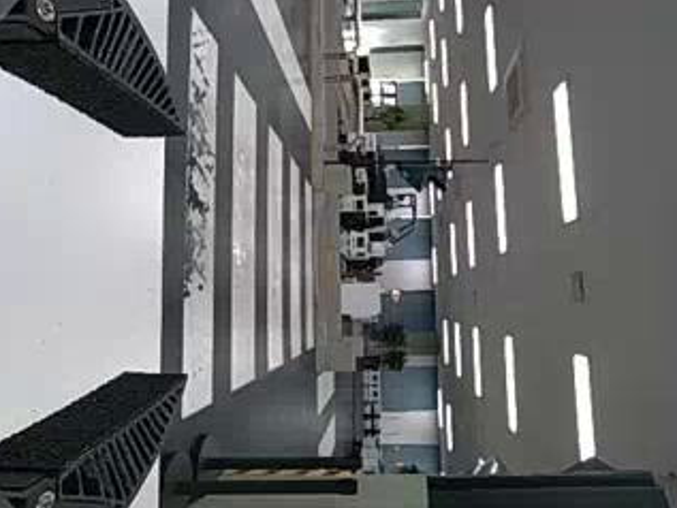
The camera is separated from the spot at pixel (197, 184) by 2.64 metres.
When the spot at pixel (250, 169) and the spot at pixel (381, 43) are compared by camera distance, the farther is the spot at pixel (381, 43).
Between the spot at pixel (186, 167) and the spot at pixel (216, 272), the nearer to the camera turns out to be the spot at pixel (186, 167).
